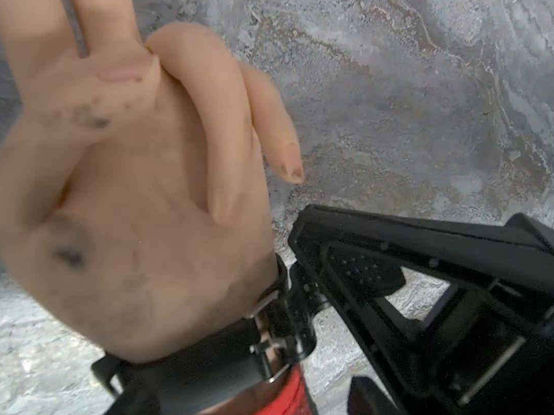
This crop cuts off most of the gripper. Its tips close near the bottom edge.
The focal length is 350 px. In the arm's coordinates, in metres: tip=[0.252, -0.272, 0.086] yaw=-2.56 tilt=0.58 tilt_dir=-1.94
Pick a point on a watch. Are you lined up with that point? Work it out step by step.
Watch: pixel (225, 364)
Spot straight below the gripper: (226, 362)
Gap right in the image ≈ 0.001 m
Gap up in the image ≈ -0.001 m
Image right, in the arm's axes = (cos(yaw), sin(yaw)) = (cos(-2.56), sin(-2.56)) = (-0.836, -0.549)
Image up, in the arm's axes = (-sin(yaw), cos(yaw)) = (0.549, -0.836)
Move = gap right * image right + gap up * image up = 0.001 * (-0.836, -0.549) + (-0.001) * (0.549, -0.836) = (-0.001, 0.000) m
Goal = tip + move = (0.252, -0.272) + (-0.001, 0.000) = (0.251, -0.272) m
Length of the move = sqrt((-0.001)^2 + 0.000^2) = 0.001 m
Lined up (within 0.02 m)? 0.001 < 0.02, so yes
